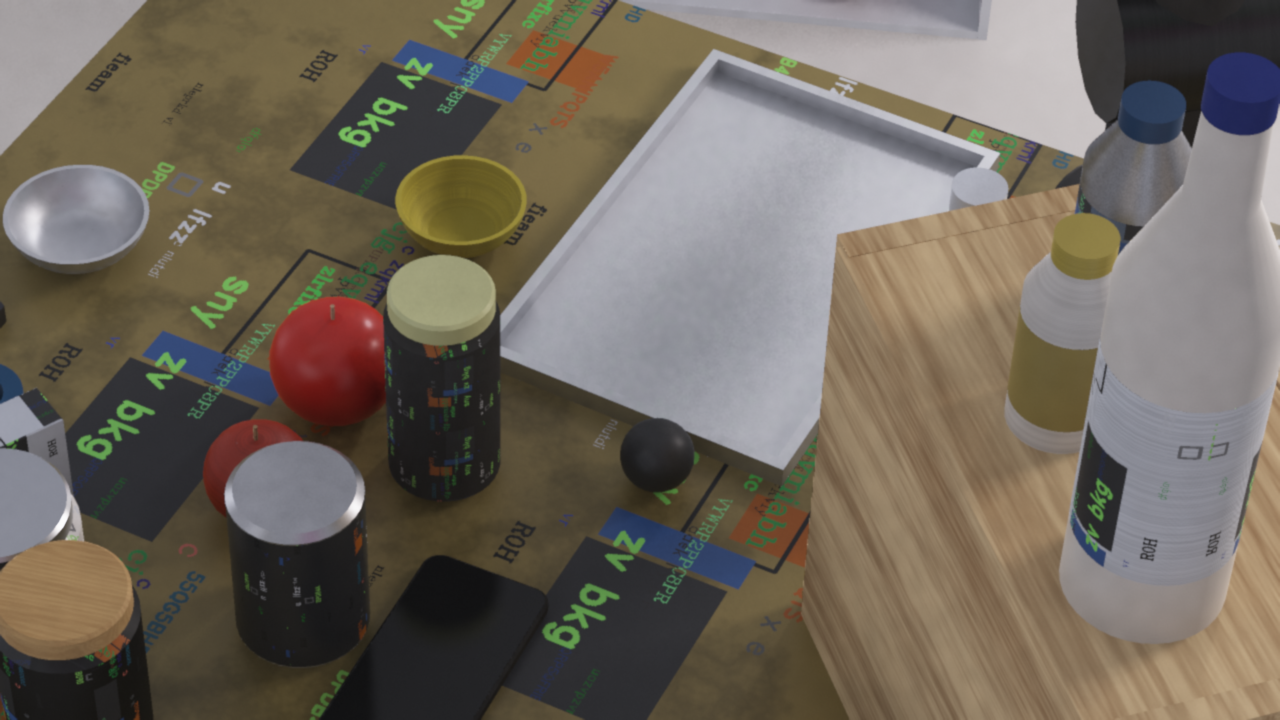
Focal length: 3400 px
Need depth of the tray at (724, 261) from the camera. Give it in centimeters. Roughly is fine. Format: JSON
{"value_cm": 209}
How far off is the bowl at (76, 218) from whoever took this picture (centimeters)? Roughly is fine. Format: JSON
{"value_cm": 209}
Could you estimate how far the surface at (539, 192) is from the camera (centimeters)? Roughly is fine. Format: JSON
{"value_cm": 213}
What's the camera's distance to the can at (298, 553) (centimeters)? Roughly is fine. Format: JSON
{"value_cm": 178}
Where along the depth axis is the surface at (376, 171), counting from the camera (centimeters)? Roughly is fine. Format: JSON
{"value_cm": 214}
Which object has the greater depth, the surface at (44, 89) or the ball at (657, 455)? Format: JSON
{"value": "surface at (44, 89)"}
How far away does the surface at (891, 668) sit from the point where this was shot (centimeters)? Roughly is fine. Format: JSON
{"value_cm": 175}
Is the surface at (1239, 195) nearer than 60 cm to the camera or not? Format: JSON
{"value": false}
